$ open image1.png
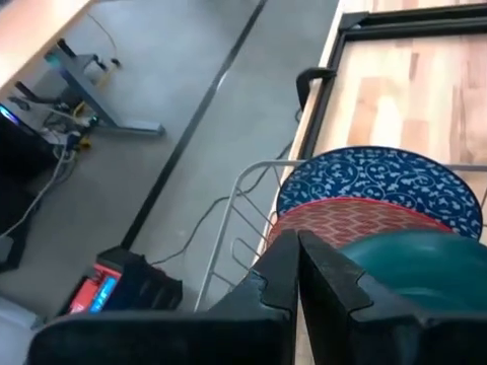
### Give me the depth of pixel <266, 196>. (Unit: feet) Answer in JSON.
{"estimate_ft": 5.2}

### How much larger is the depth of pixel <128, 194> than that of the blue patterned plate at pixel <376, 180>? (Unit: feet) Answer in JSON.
{"estimate_ft": 5.1}

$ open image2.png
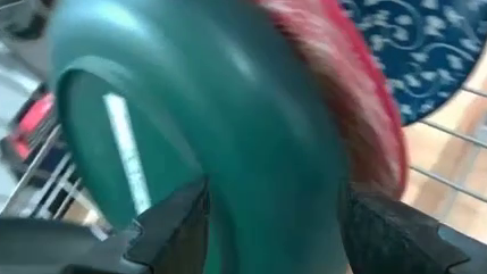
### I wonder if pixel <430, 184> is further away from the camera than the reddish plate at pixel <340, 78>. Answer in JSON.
{"estimate": true}

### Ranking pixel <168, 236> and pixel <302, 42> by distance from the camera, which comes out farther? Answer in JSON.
{"estimate": "pixel <302, 42>"}

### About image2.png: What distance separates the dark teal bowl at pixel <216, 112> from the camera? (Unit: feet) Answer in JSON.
{"estimate_ft": 0.3}

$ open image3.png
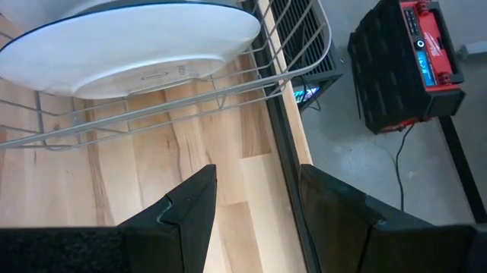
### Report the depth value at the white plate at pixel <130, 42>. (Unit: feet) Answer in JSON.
{"estimate_ft": 0.5}

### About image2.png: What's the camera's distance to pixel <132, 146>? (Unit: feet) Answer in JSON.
{"estimate_ft": 0.5}

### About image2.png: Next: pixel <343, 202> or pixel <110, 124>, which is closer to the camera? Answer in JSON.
{"estimate": "pixel <343, 202>"}

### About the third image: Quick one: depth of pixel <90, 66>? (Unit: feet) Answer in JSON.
{"estimate_ft": 0.5}

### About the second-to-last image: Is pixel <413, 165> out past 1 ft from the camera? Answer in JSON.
{"estimate": false}

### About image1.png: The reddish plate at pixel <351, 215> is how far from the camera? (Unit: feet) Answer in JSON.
{"estimate_ft": 0.9}

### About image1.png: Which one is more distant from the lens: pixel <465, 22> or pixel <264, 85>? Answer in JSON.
{"estimate": "pixel <264, 85>"}

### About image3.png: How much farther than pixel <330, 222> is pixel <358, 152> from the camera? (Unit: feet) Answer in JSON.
{"estimate_ft": 3.6}

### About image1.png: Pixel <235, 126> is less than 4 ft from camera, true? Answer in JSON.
{"estimate": false}

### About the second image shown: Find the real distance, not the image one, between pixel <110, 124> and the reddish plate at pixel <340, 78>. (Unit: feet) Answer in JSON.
{"estimate_ft": 0.3}

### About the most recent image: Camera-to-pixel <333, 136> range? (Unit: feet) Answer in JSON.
{"estimate_ft": 3.9}

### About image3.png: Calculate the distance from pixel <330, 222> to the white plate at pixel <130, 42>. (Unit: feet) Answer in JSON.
{"estimate_ft": 0.5}

